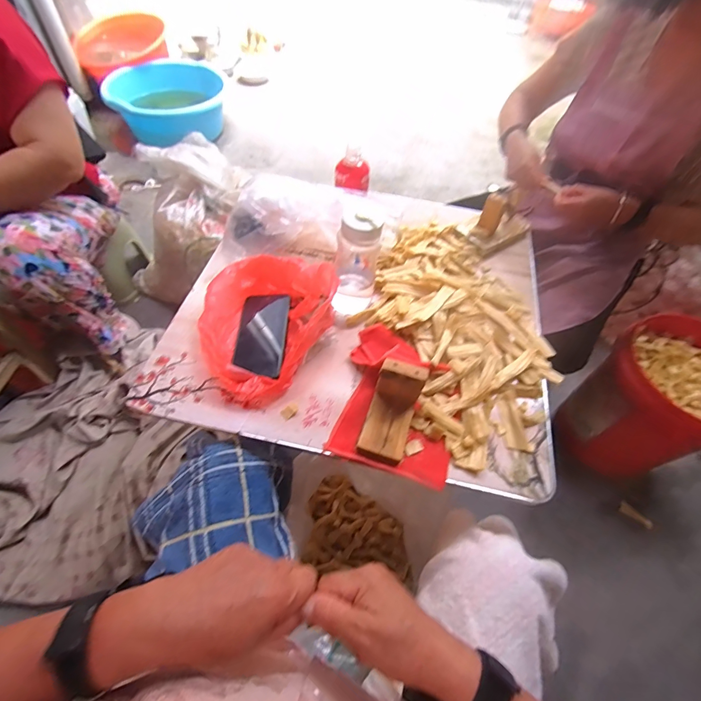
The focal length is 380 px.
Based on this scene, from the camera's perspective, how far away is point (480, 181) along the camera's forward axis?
6.887ft

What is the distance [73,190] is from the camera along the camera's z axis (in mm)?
897

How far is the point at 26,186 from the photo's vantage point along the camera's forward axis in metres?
0.750

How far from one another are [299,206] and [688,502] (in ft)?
4.227

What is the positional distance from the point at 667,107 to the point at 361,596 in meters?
0.981

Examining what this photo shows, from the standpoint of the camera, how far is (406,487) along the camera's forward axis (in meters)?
0.643

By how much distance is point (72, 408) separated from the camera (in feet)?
2.971

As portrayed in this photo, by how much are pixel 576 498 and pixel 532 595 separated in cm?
65.6

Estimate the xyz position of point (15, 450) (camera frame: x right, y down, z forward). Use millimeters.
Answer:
(-778, 232, 872)

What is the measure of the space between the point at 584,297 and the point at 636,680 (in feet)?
2.681

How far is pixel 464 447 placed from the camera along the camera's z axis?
0.517 metres

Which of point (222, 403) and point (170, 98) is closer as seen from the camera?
point (222, 403)

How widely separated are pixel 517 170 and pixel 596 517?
2.874 feet

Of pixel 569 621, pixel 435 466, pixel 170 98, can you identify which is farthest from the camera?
pixel 170 98

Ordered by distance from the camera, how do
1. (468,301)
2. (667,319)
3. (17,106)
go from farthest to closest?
(667,319)
(17,106)
(468,301)

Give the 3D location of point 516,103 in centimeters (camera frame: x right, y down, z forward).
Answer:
(41.5, -61.7, 93.8)

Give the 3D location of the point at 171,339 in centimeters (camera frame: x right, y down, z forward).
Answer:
(-29.3, -1.7, 61.4)

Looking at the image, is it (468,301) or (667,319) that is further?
(667,319)

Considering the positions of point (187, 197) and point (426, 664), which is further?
point (187, 197)

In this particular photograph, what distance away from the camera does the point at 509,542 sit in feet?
1.609

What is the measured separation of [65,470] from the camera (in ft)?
2.778

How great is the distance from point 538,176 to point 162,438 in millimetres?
1027

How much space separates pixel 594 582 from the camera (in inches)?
34.84
